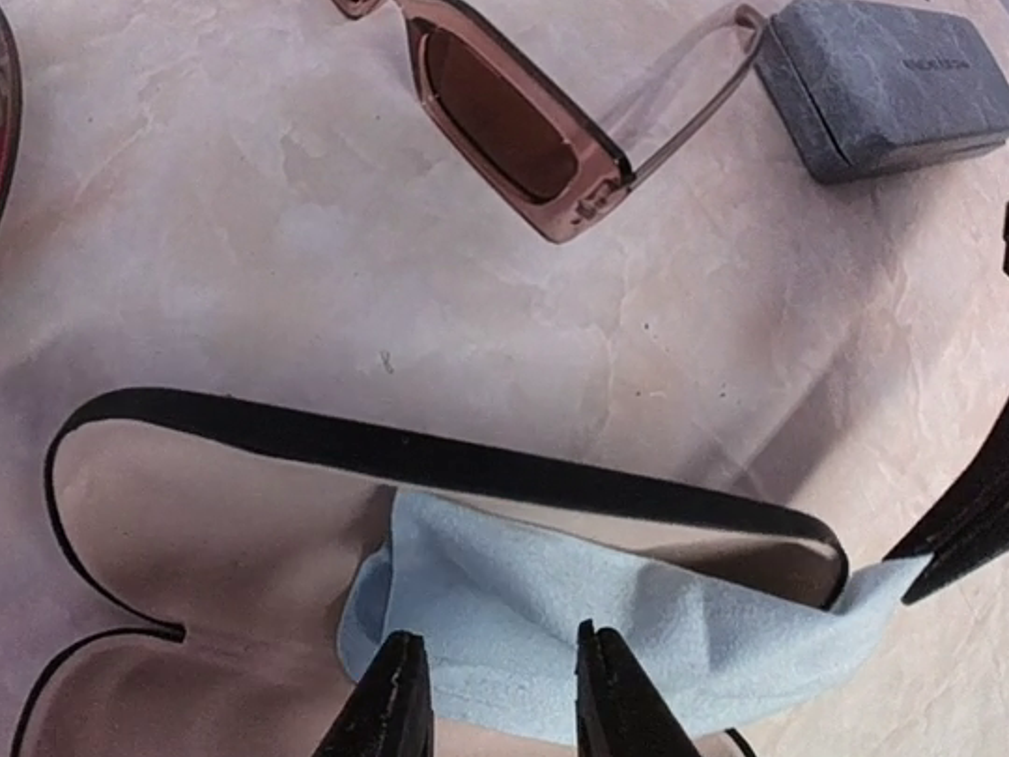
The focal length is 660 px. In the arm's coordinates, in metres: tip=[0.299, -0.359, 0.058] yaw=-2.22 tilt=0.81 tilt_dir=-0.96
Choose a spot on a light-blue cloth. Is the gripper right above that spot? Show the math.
Light-blue cloth: at (496, 591)
Where the gripper would land: (466, 637)
Gap right in the picture ≈ 0.004 m
Gap up in the picture ≈ 0.009 m
Picture right, in the arm's axes = (cos(yaw), sin(yaw)) = (cos(-2.22), sin(-2.22)) = (-0.605, -0.797)
Picture up, in the arm's axes = (-sin(yaw), cos(yaw)) = (0.797, -0.605)
Move = gap right · picture right + gap up · picture up = 0.004 · (-0.605, -0.797) + 0.009 · (0.797, -0.605) = (0.005, -0.009) m
New position = tip + move = (0.299, -0.359) + (0.005, -0.009) = (0.304, -0.368) m
Distance to move = √(0.005² + (-0.009)²) = 0.010 m
Lined up (within 0.02 m)? 0.010 < 0.02, so yes
